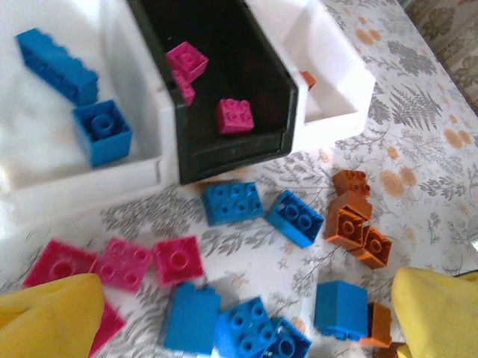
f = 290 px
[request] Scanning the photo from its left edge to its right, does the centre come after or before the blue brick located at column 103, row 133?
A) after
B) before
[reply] A
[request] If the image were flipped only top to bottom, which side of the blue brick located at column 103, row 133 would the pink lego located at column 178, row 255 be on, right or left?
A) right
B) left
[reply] A
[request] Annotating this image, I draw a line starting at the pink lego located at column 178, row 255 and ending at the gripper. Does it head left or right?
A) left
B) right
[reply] B
